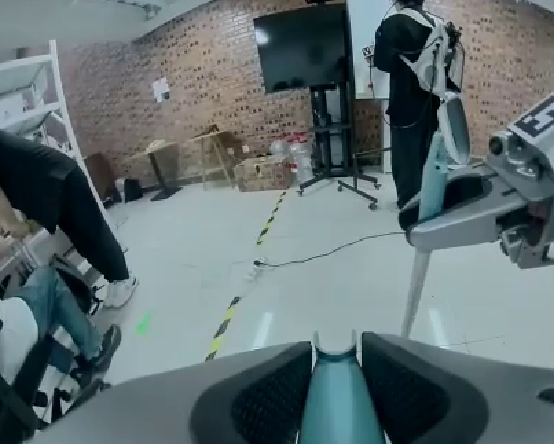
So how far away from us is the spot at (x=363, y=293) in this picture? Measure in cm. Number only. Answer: 91.0
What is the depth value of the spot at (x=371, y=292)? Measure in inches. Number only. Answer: 35.4
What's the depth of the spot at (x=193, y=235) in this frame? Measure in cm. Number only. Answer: 188.9
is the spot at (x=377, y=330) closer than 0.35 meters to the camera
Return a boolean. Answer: false
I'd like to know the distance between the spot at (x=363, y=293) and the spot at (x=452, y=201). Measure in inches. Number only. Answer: 34.1
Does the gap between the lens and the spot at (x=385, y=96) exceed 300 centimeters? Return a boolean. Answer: false
